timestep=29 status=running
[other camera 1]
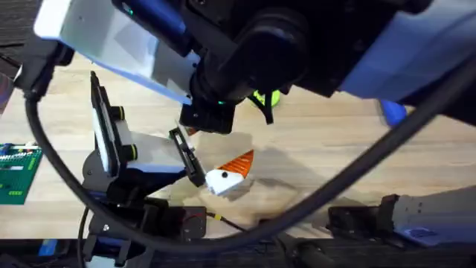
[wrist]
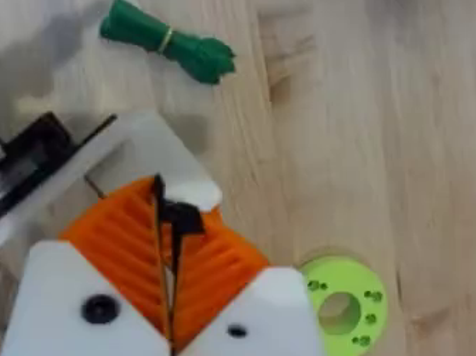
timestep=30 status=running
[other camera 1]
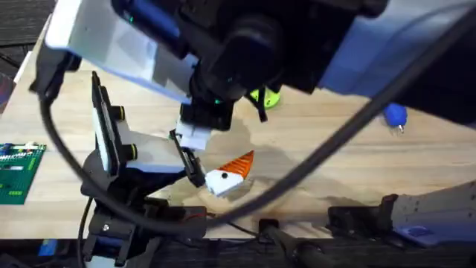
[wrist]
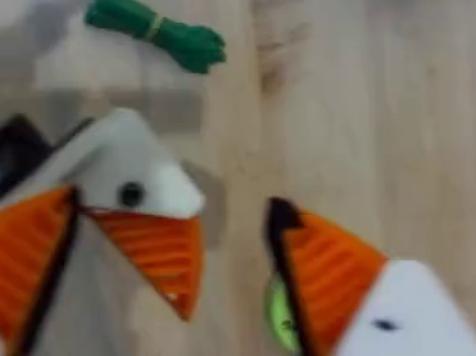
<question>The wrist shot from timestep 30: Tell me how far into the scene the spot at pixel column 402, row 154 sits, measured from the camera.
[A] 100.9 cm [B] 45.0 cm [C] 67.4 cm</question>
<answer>B</answer>
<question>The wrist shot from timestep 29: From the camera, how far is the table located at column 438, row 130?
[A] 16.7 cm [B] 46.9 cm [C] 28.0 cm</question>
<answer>B</answer>
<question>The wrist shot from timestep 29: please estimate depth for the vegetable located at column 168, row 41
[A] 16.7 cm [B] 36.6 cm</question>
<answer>B</answer>
